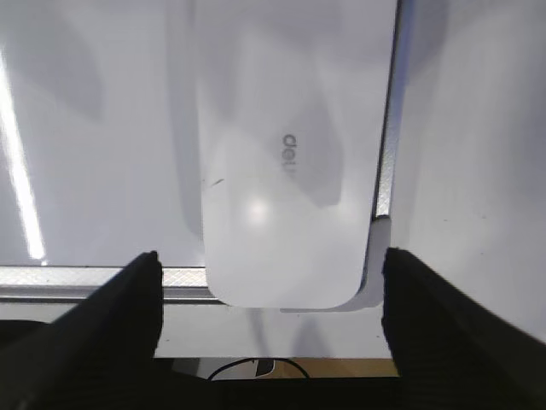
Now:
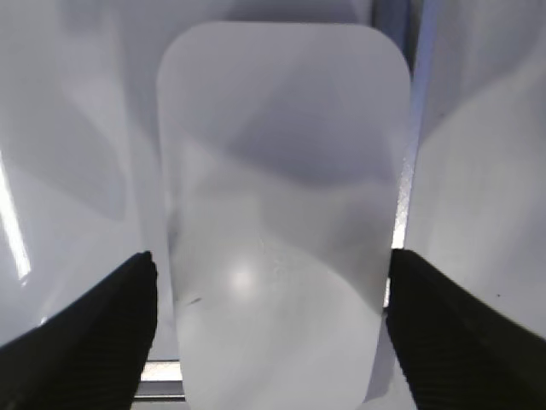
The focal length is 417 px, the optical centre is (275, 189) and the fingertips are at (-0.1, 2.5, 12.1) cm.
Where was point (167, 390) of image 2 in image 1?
[190, 294]
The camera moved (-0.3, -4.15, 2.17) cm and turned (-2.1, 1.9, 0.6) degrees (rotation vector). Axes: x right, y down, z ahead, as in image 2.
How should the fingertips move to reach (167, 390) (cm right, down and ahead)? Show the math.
Match in image 1: (190, 294)
Lens distortion: small
Corrected for the turn = (190, 294) rotated by (2.1, -1.9, -0.6) degrees = (177, 280)
Disparity in y = 280 - 390 = -110 px
Pixels from centre = 280 - 189 = 91 px
Depth = (focal length * move down - pixels from centre * move ahead) / disparity = (417 * (-4.15) - 91 * 2.17) / (-110) = (-1730.55 - 197.47) / (-110) = -1928.02 / (-110) = 17.5 cm
Right of the camera = (x - centre x) * depth / focal length = (167 - 275) * 17.5 / 417 = -4.5 cm
Down from the camera = (y - centre y) * depth / focal length = (390 - 189) * 17.5 / 417 = 8.4 cm
Offset = (right, down, depth) - fingertips = (-4.5, 8.4, 17.5) - (-0.1, 2.5, 12.1) = (-4.4, 5.9, 5.4) cm
Would the fingertips close on that exact spot? no
